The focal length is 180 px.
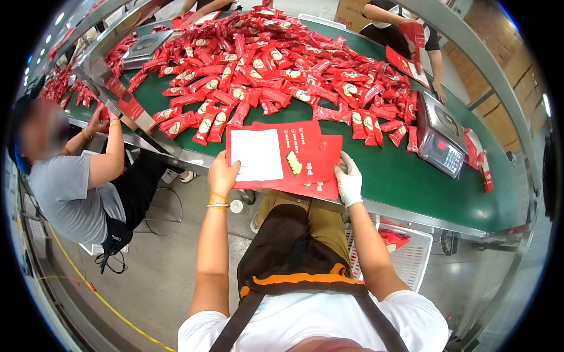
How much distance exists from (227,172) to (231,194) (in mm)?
706

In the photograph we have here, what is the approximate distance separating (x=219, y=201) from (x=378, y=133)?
0.548 meters

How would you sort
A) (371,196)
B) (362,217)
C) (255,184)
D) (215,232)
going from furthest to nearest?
1. (371,196)
2. (255,184)
3. (362,217)
4. (215,232)

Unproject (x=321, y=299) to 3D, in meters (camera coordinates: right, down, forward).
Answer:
(0.066, 0.201, 0.239)

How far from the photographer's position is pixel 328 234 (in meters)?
0.577

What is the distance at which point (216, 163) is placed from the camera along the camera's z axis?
43.2cm

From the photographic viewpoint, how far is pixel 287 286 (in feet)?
0.929

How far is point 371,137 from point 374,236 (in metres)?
0.346

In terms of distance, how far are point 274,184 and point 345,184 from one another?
19.8 cm

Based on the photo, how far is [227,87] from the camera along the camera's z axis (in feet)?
1.869

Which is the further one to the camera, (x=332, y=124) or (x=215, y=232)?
(x=332, y=124)

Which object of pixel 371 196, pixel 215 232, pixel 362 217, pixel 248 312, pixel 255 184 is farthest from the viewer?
pixel 371 196

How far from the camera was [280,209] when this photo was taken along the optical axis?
0.647 meters

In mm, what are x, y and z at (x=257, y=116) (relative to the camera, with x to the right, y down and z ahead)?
(-80, -203, 594)

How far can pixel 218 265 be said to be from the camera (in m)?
0.363

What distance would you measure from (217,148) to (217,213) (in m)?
0.223

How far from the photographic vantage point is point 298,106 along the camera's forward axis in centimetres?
64.6

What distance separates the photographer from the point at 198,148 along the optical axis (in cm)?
52.8

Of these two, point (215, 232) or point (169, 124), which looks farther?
point (169, 124)

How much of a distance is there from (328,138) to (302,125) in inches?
3.62

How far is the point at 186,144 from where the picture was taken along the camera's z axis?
0.531 metres

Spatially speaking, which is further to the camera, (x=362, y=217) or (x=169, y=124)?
(x=169, y=124)

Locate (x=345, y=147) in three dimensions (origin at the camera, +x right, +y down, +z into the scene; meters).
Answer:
(0.218, -0.097, 0.579)
